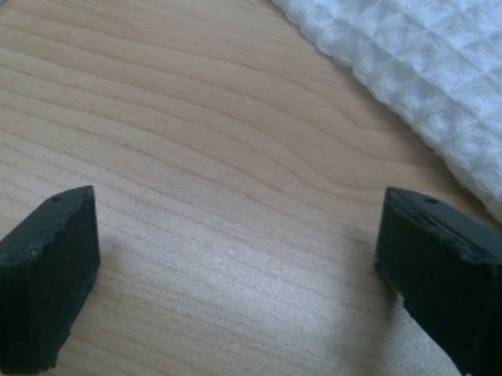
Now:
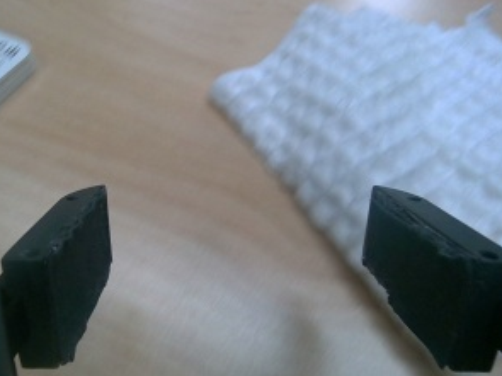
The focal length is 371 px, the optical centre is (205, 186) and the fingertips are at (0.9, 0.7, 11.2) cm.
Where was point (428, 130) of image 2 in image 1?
out of view
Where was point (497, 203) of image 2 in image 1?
out of view
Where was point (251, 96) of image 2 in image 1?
out of view
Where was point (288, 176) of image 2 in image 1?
[342, 57]
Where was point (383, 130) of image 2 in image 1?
out of view
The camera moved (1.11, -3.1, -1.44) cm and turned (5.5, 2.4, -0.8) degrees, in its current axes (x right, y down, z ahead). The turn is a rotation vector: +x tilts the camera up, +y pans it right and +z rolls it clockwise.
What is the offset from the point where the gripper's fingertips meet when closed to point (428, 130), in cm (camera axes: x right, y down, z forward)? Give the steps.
Same point in image 1: out of view, so can't triangulate
Estimated depth ≈ 16.5 cm
Right of the camera = (x - centre x) * depth / focal length = (428 - 205) * 16.5 / 371 = 9.9 cm
Down from the camera = (y - centre y) * depth / focal length = (130 - 186) * 16.5 / 371 = -2.5 cm
Offset = (right, down, depth) - fingertips = (9.9, -2.5, 16.5) - (0.9, 0.7, 11.2) = (9.0, -3.2, 5.3) cm
Is that point where the fingertips would close? no
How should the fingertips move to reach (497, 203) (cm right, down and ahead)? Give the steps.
Same point in image 1: out of view, so can't triangulate
Estimated depth ≈ 14.7 cm
Right of the camera = (x - centre x) * depth / focal length = (497 - 205) * 14.7 / 371 = 11.6 cm
Down from the camera = (y - centre y) * depth / focal length = (203 - 186) * 14.7 / 371 = 0.7 cm
Offset = (right, down, depth) - fingertips = (11.6, 0.7, 14.7) - (0.9, 0.7, 11.2) = (10.7, 0.0, 3.5) cm
Is that point where the fingertips would close? no
